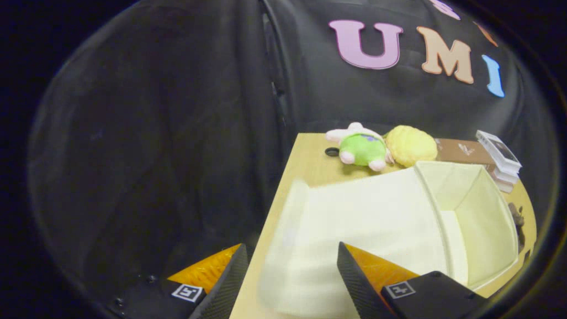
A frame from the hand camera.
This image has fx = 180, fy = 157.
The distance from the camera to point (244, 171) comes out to 60.2 centimeters.
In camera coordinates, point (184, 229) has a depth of 35.7 centimeters.
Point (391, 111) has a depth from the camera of 77.4 centimeters.
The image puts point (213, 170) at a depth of 46.9 centimeters.
